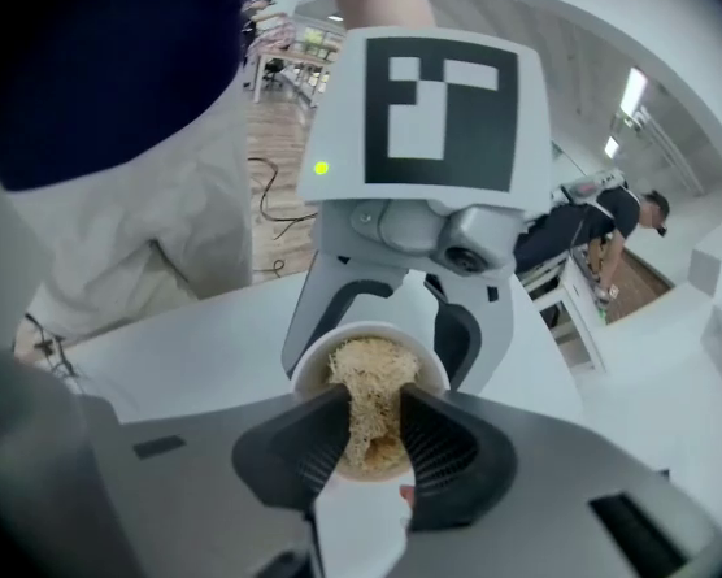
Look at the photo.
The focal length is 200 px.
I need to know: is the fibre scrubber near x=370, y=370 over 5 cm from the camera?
Yes.

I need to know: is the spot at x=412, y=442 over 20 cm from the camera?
No.

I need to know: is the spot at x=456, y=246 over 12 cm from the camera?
No.

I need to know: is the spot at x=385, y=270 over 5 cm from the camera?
Yes.

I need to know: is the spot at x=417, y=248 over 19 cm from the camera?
No.

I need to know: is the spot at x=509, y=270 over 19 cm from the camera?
No.

